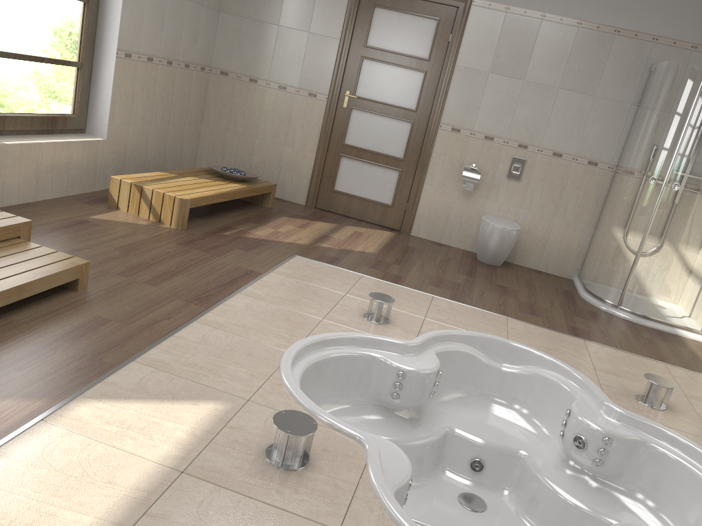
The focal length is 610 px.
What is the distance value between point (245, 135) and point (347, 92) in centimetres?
110

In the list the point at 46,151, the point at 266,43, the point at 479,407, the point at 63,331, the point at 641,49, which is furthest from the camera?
the point at 266,43

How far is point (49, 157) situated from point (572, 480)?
3751 millimetres

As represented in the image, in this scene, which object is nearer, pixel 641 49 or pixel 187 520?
pixel 187 520

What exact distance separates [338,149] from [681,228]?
2.98m

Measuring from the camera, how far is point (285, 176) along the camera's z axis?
5.96 m

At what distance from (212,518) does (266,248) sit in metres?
2.73

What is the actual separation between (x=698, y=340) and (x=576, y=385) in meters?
1.86

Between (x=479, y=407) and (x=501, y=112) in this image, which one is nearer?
(x=479, y=407)

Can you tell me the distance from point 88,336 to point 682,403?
299cm

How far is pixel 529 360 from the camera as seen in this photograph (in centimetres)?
350

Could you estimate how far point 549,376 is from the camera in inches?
133

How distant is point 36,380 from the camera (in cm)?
211

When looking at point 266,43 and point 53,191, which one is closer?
point 53,191

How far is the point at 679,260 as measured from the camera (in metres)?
4.47

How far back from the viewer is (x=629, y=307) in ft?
15.3

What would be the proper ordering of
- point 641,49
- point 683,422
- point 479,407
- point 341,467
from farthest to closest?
point 641,49 > point 479,407 > point 683,422 > point 341,467

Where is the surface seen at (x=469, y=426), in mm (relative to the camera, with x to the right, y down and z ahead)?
(644, 890, 3330)

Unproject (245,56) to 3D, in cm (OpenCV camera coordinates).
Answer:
(-100, -196, 580)

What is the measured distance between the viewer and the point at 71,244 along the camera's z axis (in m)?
3.47

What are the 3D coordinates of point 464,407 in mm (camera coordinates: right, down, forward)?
(650, 826, 3506)

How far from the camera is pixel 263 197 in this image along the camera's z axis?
551 cm

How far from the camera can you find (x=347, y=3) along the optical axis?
17.9ft
